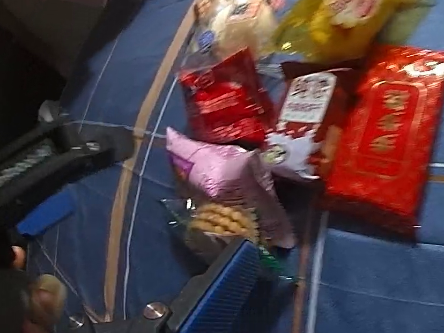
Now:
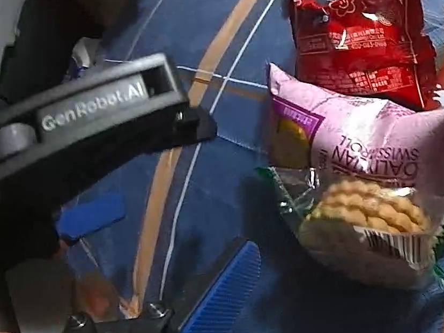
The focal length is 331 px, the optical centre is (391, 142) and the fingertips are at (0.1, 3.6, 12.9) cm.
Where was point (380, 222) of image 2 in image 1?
[220, 228]
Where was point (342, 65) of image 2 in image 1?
[209, 123]
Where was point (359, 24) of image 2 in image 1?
[218, 91]
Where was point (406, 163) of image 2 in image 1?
[234, 189]
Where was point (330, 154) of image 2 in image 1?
[197, 188]
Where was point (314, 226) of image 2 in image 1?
[190, 235]
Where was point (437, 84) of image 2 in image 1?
[270, 128]
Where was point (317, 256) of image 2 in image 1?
[201, 257]
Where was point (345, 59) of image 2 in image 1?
[211, 118]
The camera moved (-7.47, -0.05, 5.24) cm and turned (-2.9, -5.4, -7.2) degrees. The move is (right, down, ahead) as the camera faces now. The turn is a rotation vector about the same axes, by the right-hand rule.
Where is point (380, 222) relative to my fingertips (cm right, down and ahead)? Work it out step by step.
In image 1: (220, 228)
Lens distortion: too large to triangulate
Depth ~ 10.8 cm
Right of the camera = (x - centre x) * depth / focal length = (380 - 391) * 10.8 / 331 = -0.4 cm
Down from the camera = (y - centre y) * depth / focal length = (222 - 142) * 10.8 / 331 = 2.6 cm
Offset = (right, down, depth) - fingertips = (-0.4, 2.6, 10.8) - (0.1, 3.6, 12.9) = (-0.5, -1.0, -2.1) cm
Would the fingertips close on that exact spot? maybe
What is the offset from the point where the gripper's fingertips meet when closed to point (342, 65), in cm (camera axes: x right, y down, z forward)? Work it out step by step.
In image 1: (209, 123)
Lens distortion: too large to triangulate
Depth ~ 14.9 cm
Right of the camera ~ -2.3 cm
Down from the camera ~ -3.6 cm
Offset = (right, down, depth) - fingertips = (-2.3, -3.6, 14.9) - (0.1, 3.6, 12.9) = (-2.4, -7.2, 2.0) cm
Would the fingertips close on that exact spot? no
